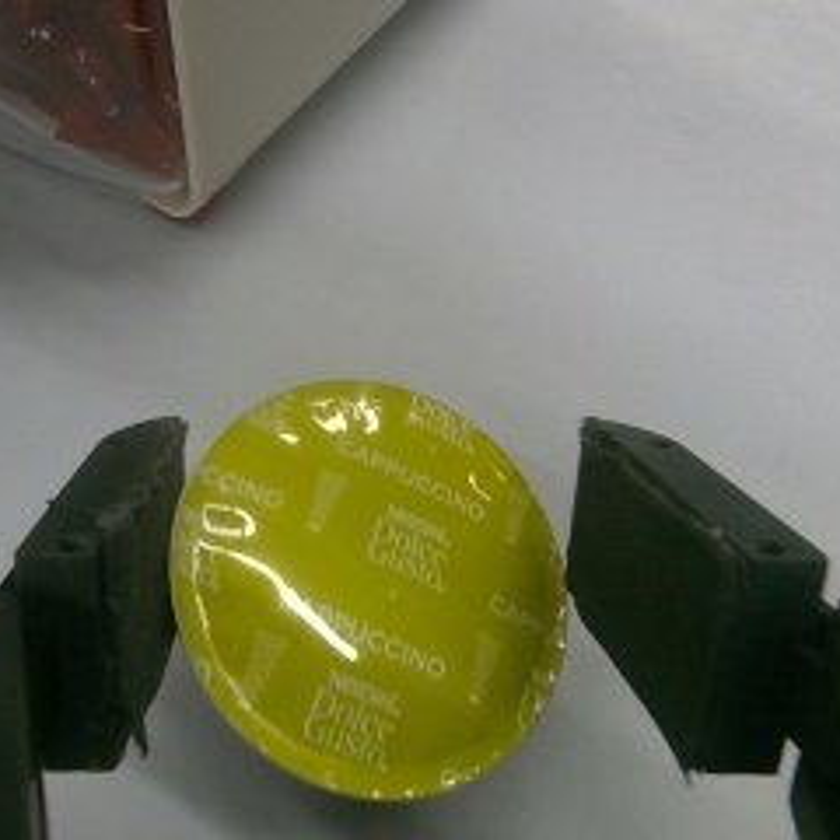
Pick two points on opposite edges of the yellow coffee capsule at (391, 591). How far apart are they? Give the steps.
Physical size ≈ 4.7 cm
Endpoints: (173, 591), (565, 591)
Apparent size = 565 - 173 = 392 px
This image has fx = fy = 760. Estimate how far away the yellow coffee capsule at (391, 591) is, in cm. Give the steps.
Distance from the camera = focal length · physical size / apparent size = 760 · 4.7 / 392 = 9.1 cm
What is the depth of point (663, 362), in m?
0.158
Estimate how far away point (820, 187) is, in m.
0.184
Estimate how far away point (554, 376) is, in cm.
15.5
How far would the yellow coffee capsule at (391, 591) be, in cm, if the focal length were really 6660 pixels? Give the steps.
Distance from the camera = focal length · physical size / apparent size = 6660 · 4.7 / 392 = 79.9 cm
